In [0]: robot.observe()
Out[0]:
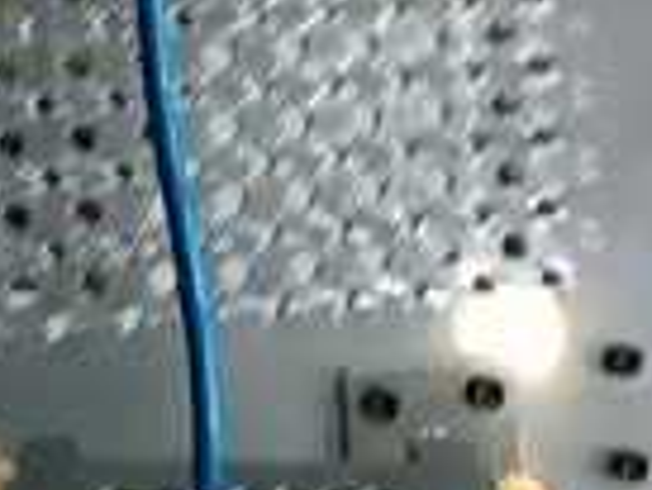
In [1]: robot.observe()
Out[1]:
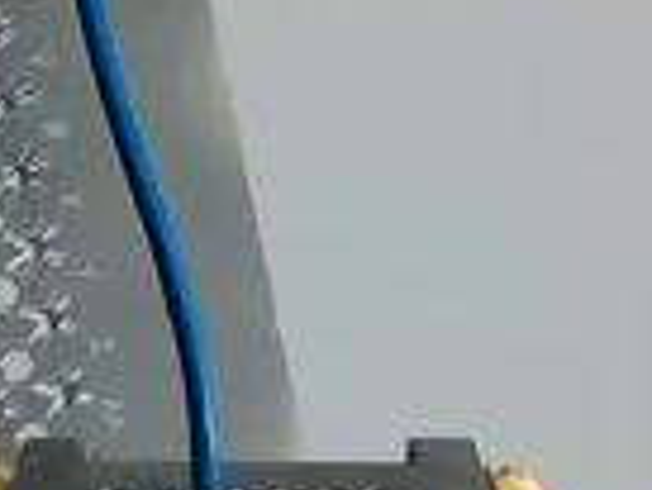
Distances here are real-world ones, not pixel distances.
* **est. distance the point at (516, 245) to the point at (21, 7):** 6 inches
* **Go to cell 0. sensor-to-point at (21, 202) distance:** 15 inches
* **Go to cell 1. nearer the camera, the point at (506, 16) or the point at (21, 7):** the point at (21, 7)
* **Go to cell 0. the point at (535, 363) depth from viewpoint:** 16 inches
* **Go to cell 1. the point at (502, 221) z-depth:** 18 inches
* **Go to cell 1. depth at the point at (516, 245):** 18 inches
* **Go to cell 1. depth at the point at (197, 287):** 15 inches
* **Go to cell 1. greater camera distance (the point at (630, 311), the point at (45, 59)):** the point at (630, 311)
